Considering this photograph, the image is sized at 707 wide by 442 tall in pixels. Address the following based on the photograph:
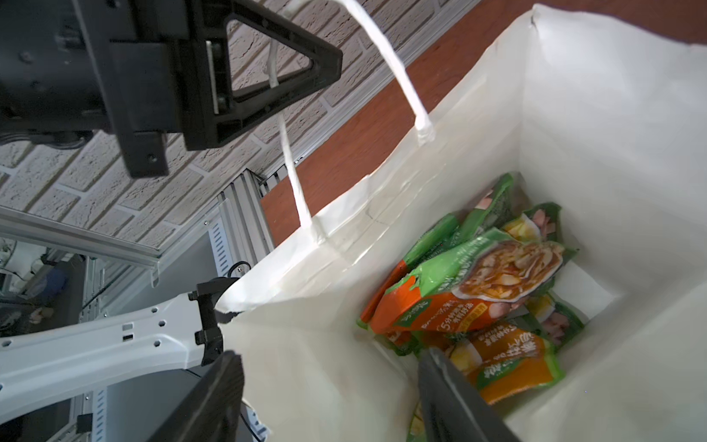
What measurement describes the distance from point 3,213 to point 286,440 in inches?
24.11

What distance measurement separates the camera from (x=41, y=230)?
474 millimetres

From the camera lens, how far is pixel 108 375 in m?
0.273

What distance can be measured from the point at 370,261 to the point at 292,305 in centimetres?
5.8

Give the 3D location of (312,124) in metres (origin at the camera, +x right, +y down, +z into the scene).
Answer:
(-0.083, -0.179, 0.559)

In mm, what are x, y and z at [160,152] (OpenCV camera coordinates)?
(-95, -32, 136)

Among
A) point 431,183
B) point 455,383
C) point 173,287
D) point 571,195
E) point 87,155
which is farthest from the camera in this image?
point 173,287

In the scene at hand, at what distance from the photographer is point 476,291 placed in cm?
22.5

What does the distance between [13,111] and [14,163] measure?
45.8 centimetres

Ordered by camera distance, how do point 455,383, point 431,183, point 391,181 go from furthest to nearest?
point 431,183 > point 391,181 > point 455,383

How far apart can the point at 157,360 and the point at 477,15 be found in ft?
2.049

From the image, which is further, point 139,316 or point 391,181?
point 139,316

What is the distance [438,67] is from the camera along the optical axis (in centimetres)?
46.8

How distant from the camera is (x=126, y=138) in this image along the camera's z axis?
0.125 m

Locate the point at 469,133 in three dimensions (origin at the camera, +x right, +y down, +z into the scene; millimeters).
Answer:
(63, -45, 160)

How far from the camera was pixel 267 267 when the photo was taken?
16.0 centimetres

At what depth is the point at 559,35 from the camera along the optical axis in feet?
0.398

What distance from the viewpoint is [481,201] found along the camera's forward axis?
23.5cm

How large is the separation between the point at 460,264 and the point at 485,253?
1.8 centimetres

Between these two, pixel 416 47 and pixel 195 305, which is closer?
pixel 195 305

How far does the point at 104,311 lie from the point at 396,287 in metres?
0.810

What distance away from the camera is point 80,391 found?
10.39 inches

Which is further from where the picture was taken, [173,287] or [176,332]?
[173,287]
